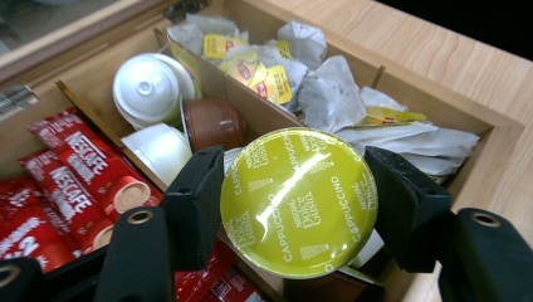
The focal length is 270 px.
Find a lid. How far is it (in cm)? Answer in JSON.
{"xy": [298, 198], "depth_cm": 7.7}
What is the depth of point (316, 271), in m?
0.07
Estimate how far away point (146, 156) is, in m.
0.15
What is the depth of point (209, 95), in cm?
18.6
